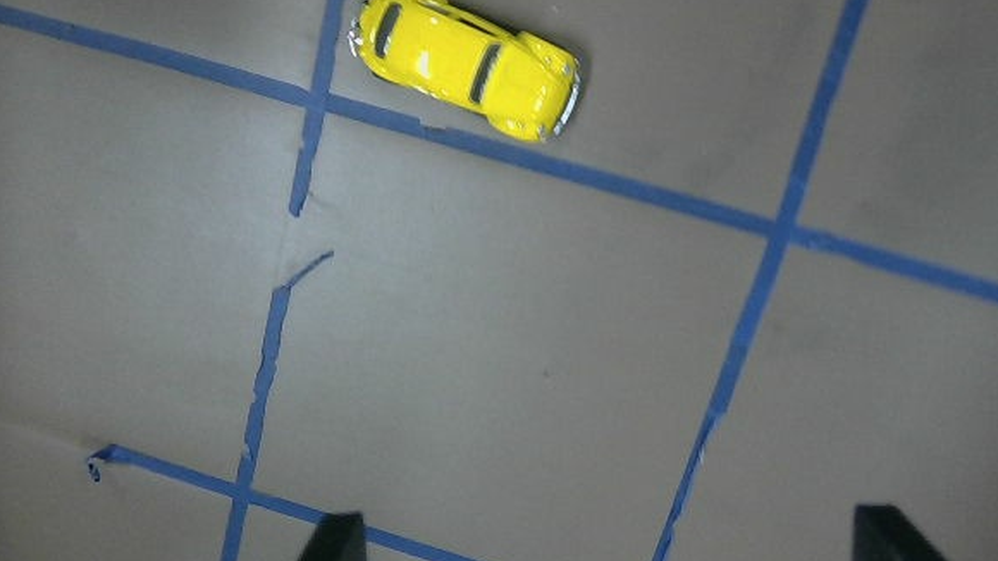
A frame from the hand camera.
Teleop check — nudging the hand 10 centimeters forward, would it still be short of the car? (Y/N)
Y.
how much sideways and how much vertical for the gripper to target the car
7.0 centimeters to the left, 12.8 centimeters up.
